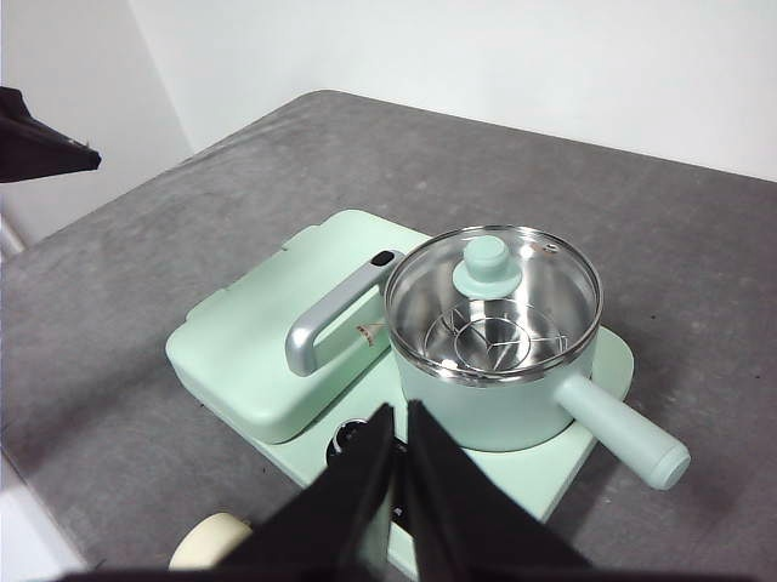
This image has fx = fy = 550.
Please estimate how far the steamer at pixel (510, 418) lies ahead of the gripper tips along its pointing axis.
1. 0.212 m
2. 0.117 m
1
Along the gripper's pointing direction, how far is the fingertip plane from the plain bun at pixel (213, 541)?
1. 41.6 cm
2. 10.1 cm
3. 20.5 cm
3
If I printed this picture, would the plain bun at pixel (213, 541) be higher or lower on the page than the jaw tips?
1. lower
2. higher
1
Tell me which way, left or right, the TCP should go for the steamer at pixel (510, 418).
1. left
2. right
2
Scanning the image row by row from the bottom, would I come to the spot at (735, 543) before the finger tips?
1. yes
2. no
1
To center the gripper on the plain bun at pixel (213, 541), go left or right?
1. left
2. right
1
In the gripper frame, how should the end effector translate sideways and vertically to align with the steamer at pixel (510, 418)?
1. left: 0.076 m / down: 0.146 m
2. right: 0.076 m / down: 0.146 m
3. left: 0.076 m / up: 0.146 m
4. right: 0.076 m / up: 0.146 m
2
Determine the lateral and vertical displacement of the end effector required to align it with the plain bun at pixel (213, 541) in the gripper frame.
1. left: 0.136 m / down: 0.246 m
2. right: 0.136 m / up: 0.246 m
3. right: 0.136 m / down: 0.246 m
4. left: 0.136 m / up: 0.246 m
1
